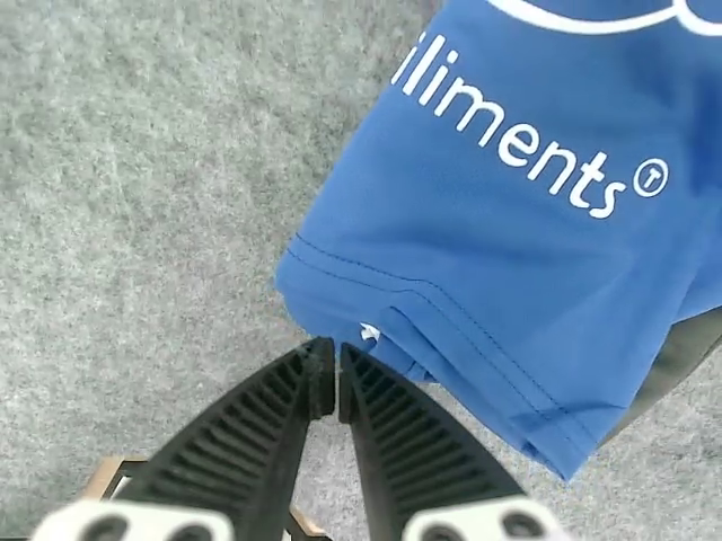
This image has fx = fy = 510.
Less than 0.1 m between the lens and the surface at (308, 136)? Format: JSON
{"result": false}

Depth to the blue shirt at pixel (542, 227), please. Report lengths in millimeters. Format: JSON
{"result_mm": 172}

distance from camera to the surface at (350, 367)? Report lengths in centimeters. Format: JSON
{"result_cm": 12.3}

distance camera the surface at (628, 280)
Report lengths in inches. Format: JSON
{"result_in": 7.0}

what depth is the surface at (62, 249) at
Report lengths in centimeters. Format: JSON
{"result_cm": 23.2}

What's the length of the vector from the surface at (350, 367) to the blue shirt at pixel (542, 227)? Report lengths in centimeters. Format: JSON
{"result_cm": 8.8}

